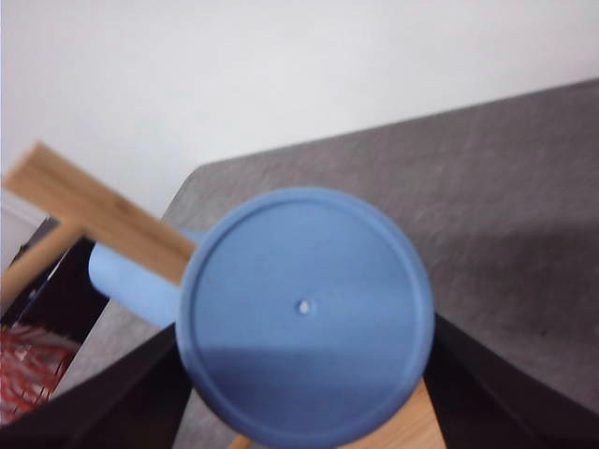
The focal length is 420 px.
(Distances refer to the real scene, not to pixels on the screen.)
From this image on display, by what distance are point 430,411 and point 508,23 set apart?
1.237 ft

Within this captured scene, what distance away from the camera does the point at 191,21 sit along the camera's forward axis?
601 millimetres

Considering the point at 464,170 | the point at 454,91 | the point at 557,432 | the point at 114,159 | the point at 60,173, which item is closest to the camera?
the point at 557,432

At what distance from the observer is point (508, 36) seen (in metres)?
0.44

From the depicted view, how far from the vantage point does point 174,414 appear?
0.10m

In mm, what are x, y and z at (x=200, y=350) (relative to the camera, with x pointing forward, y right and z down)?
(90, -23, 27)

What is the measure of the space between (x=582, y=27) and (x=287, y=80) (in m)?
0.37

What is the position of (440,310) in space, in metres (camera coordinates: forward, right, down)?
(0.397, 0.124, 0.081)

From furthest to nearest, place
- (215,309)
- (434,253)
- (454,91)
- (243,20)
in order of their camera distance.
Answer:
1. (243,20)
2. (454,91)
3. (434,253)
4. (215,309)

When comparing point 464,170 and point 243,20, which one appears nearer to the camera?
point 464,170

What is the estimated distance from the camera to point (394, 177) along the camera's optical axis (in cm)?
54.1

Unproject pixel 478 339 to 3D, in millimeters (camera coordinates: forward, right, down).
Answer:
(361, 145, 98)

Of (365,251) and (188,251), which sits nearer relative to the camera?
(365,251)

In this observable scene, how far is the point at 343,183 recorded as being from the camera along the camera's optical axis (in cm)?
60.0

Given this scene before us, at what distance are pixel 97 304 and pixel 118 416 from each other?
67.77 inches

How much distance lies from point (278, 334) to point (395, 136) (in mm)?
534

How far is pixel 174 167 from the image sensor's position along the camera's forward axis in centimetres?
105.1

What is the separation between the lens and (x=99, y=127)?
40.29 inches

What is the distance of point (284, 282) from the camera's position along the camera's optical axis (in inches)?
3.58

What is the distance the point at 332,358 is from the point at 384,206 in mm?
446

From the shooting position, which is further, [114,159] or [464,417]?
[114,159]

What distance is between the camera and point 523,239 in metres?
0.39
